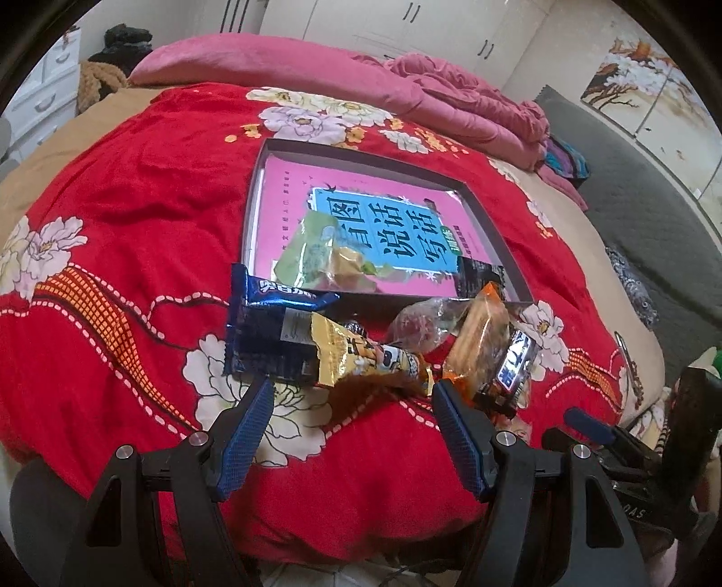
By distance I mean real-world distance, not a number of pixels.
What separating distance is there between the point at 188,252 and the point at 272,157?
0.171 meters

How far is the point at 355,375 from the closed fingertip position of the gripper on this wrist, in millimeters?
16

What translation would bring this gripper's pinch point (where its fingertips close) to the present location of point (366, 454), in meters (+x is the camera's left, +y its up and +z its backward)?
(-0.007, -0.062, -0.038)

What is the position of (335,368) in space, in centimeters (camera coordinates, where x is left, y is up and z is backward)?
(1.0, -3.0, -13.9)

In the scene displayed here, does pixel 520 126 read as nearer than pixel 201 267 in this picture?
No

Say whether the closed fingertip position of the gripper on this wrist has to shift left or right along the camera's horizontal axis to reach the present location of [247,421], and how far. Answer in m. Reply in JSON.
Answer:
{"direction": "left", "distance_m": 0.037}

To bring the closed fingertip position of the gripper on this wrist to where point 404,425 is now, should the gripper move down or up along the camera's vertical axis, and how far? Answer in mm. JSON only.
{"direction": "down", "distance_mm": 49}

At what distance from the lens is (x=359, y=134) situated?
0.391m

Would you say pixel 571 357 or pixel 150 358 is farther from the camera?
pixel 571 357

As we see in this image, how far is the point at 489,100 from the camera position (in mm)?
682

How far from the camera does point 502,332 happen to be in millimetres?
219

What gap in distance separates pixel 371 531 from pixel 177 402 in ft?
0.503

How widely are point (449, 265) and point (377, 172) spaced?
0.165 metres

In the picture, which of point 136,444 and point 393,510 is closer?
point 136,444

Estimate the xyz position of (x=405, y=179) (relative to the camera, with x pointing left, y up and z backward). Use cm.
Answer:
(-7.2, 18.6, -36.5)

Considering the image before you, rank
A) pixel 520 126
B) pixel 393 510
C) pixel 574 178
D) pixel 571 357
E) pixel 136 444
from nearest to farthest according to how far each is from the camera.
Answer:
pixel 136 444 → pixel 393 510 → pixel 571 357 → pixel 520 126 → pixel 574 178

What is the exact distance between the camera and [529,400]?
232mm

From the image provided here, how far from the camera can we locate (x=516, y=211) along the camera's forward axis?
456mm

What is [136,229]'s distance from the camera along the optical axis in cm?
19.8

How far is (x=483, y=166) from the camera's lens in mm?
527

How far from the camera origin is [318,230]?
0.224m

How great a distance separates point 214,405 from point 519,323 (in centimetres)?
30.7

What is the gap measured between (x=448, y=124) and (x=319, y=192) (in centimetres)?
61.0

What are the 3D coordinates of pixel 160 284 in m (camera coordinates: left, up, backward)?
(0.138, 0.018, -0.162)

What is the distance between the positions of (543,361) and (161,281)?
377mm

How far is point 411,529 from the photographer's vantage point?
16.0 centimetres

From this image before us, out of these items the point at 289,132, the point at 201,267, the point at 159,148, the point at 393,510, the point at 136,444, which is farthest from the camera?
the point at 289,132
